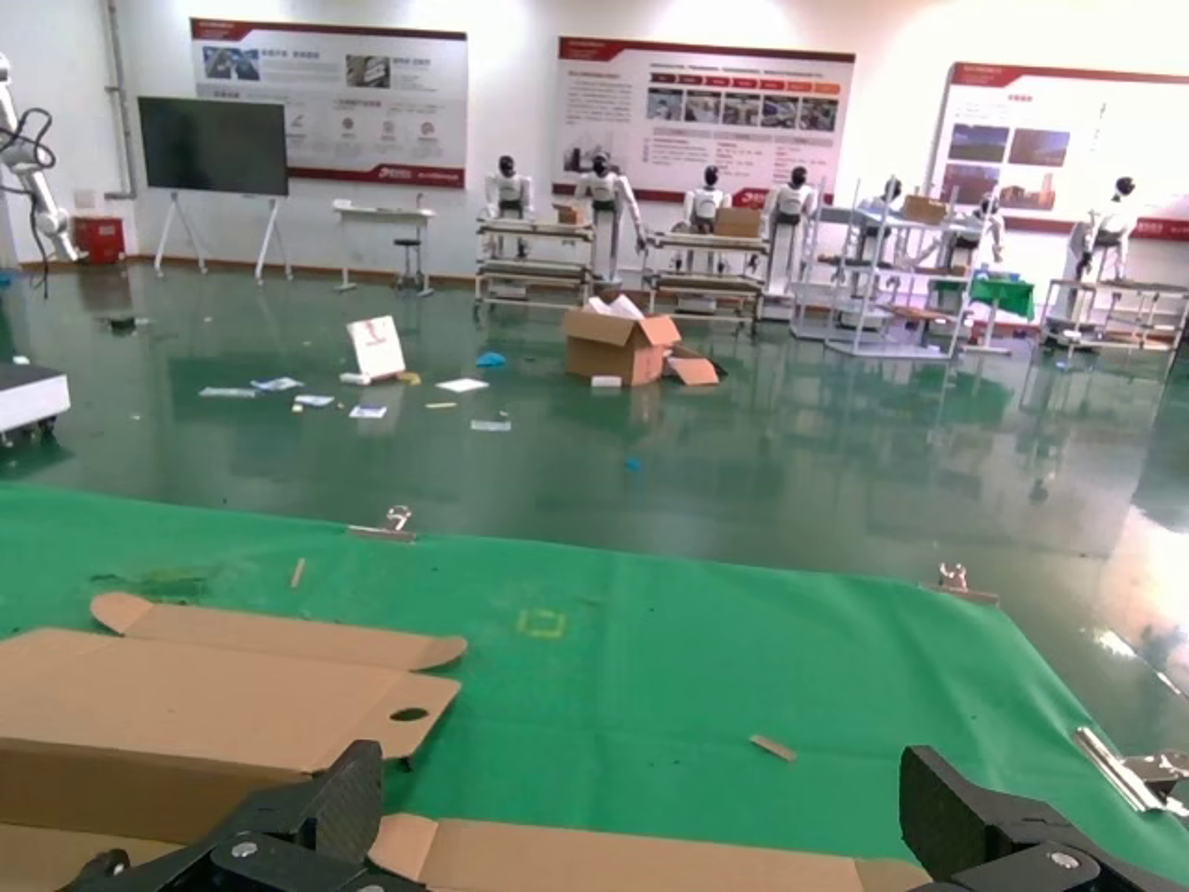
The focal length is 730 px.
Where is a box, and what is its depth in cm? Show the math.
Pixel: (604, 344)
Opposite edges: (567, 343), (663, 352)
Span in pixels = sqrt((663 - 567)**2 + (352 - 343)**2) = 96 px
Real span ~ 58.5 cm
Distance = focal length * real span / span in pixels = 730 * 58.5 / 96 = 444.8 cm
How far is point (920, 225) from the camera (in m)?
5.110
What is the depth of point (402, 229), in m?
6.048
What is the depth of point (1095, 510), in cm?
306.5
